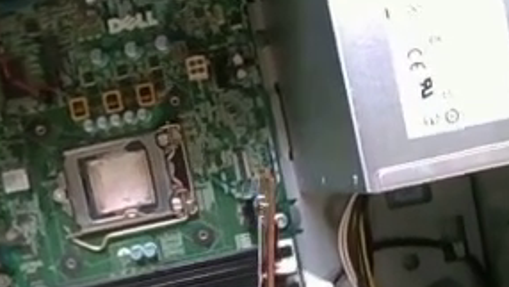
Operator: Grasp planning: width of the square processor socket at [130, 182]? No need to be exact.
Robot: approximately 5 centimetres
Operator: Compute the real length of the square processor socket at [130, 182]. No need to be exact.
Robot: approximately 7 centimetres
